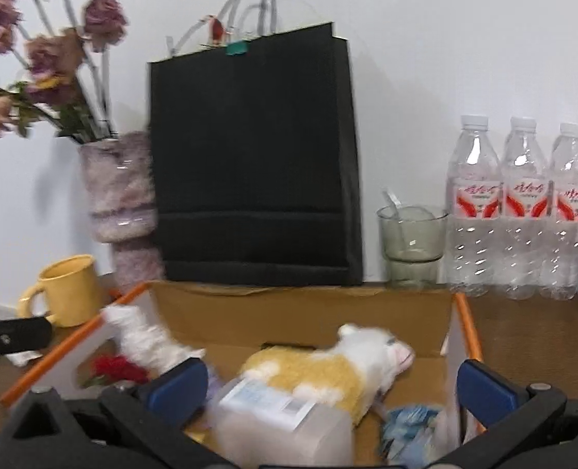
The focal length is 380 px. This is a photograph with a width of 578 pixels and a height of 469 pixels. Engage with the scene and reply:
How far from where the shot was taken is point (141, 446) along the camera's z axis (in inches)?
2.50

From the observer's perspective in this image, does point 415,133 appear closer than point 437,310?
No

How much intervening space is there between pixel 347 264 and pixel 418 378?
0.151 meters

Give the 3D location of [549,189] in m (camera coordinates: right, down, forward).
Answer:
(0.305, -0.061, 0.378)

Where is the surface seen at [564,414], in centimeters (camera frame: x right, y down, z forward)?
(6.4, 4.1, 6.5)

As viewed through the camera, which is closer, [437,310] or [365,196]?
[437,310]

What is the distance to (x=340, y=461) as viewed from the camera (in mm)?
198

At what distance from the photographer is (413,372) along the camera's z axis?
320 mm

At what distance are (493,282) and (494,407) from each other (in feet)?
1.324

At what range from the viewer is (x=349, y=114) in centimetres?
43.1

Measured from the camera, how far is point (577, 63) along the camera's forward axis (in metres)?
0.353

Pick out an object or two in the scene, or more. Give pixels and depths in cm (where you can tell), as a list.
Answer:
- glass [411,240]
- clear plastic box [282,425]
- blue wrapper [408,425]: 23.0 cm
- open cardboard box [302,312]: 36.5 cm
- red flower pot [119,370]: 27.3 cm
- crumpled white tissue [147,338]: 27.8 cm

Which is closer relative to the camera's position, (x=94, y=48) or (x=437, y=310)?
(x=437, y=310)

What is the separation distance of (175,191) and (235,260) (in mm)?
117

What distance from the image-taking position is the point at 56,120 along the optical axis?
0.484m

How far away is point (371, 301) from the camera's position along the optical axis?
0.340m

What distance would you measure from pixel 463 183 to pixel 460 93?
0.403 ft

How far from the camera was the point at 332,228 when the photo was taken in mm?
408
